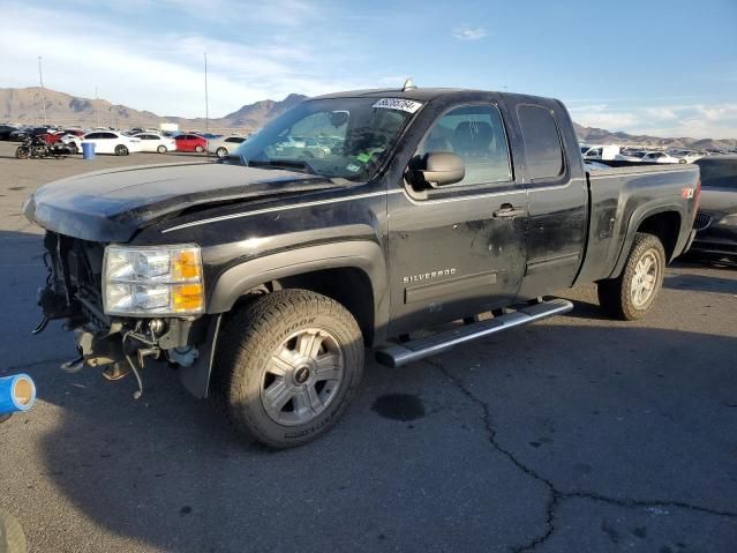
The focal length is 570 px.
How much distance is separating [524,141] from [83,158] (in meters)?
30.8

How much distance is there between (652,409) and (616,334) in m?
1.48

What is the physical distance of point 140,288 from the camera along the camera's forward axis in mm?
2609

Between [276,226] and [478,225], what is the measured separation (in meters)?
1.43

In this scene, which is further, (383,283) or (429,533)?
(383,283)

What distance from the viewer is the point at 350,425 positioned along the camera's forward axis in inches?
136

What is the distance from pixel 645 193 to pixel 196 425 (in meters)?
4.08

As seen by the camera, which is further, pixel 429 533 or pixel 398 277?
pixel 398 277

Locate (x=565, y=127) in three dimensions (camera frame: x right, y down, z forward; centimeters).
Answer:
(155, -117, 449)

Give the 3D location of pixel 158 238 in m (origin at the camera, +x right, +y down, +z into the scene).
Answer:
(-0.94, -0.17, 2.57)

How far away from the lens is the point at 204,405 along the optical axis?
3.64m

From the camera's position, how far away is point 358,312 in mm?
3401

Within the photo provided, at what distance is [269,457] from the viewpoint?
10.1ft

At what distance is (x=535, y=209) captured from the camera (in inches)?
158

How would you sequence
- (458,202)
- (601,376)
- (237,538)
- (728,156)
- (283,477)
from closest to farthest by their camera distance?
(237,538) < (283,477) < (458,202) < (601,376) < (728,156)

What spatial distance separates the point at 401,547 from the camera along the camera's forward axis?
244 centimetres

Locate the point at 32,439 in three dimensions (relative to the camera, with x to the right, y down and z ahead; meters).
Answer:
(-1.90, 0.92, 3.23)

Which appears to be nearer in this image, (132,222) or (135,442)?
(132,222)

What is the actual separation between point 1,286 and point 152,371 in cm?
309

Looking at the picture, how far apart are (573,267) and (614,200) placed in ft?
2.23

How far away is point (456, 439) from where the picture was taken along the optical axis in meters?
3.32

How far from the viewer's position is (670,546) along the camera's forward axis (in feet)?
8.18

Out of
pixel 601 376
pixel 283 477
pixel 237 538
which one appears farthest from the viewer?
pixel 601 376
